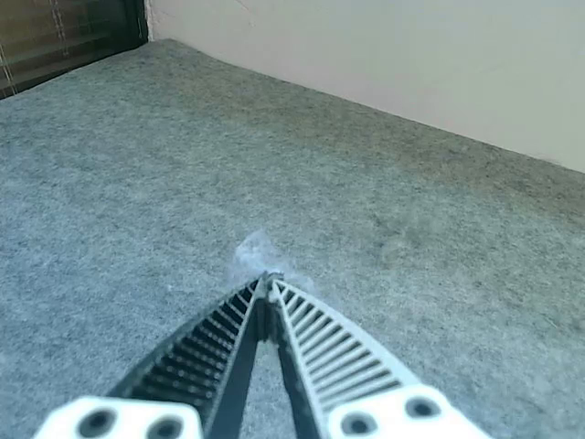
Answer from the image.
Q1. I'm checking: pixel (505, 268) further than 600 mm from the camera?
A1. No

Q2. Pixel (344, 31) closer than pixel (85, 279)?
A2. No

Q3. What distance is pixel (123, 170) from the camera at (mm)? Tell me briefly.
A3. I'd say 362 mm.

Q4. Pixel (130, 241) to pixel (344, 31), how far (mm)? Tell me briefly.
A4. About 321 mm, straight-line.

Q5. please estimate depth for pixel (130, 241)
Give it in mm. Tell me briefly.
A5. 302 mm or so.

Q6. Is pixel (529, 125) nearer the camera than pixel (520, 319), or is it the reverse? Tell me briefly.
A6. Pixel (520, 319), I think.

